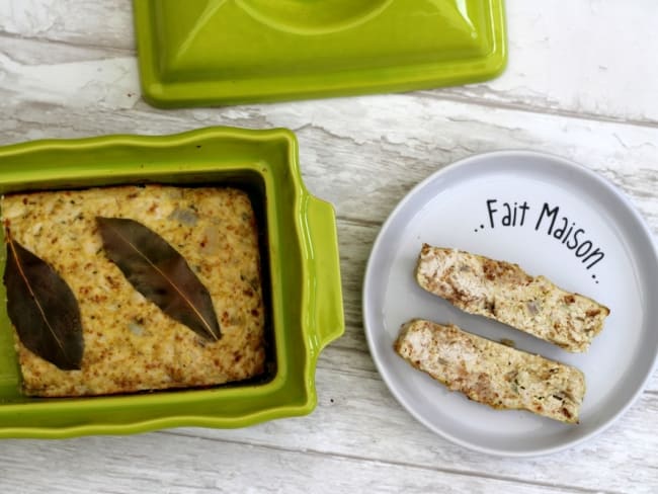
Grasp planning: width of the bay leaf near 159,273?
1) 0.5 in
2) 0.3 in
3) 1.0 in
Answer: 3)
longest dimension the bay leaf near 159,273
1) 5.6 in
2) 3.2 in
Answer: 2)
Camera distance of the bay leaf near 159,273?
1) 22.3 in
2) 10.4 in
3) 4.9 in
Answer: 1)
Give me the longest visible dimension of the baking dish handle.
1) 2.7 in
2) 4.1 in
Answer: 1)
